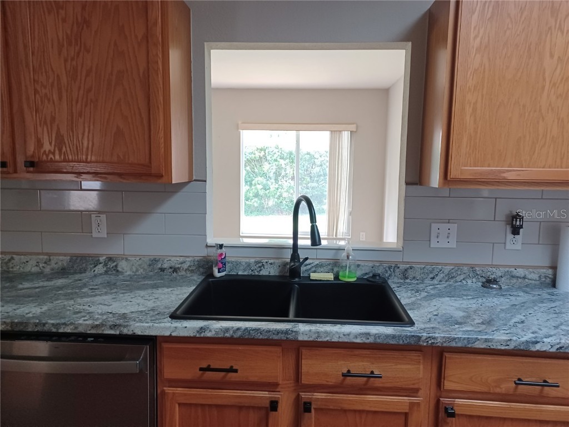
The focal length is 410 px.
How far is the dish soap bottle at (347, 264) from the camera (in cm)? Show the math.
Opposite edges: (348, 242), (348, 281)
Actual size: about 18.0 cm
Size in the image = 281 - 242 = 39 px
Depth = focal length * actual size / size in the image = 410 * 18.0 / 39 = 189.2 cm
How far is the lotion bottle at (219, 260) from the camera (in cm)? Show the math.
Opposite edges: (220, 243), (219, 277)
Actual size: about 15.7 cm
Size in the image = sqrt((220 - 219)^2 + (277 - 243)^2) = 34 px
Depth = focal length * actual size / size in the image = 410 * 15.7 / 34 = 189.3 cm
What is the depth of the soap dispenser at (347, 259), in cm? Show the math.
Opposite edges: (347, 242), (347, 281)
Actual size: about 18.3 cm
Size in the image = 281 - 242 = 39 px
Depth = focal length * actual size / size in the image = 410 * 18.3 / 39 = 192.4 cm
